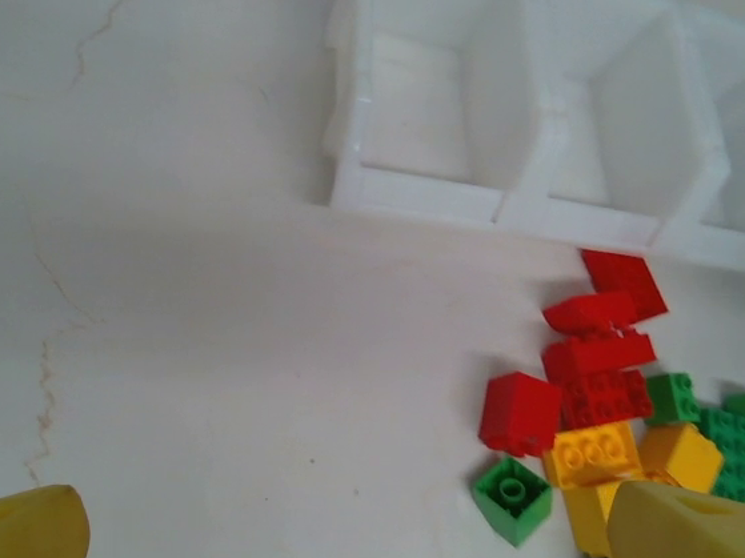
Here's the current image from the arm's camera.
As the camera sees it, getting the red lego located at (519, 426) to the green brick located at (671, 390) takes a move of 11.3 cm to the right, 1.4 cm up and 4.3 cm forward.
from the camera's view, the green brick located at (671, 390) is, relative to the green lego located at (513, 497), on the right.
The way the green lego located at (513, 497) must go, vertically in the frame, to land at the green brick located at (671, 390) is up.
